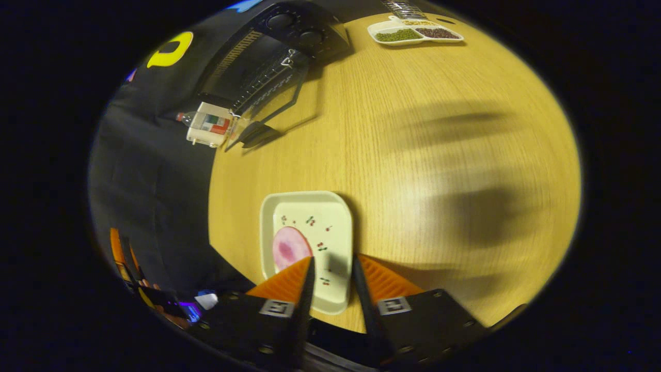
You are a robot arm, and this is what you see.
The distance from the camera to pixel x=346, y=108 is 0.17 metres.
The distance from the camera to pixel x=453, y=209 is 0.10 metres.
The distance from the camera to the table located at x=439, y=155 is 0.11 metres.
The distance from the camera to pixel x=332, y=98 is 0.19 metres.
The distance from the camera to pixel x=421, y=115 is 0.12 metres.
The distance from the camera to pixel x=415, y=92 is 0.12 metres.
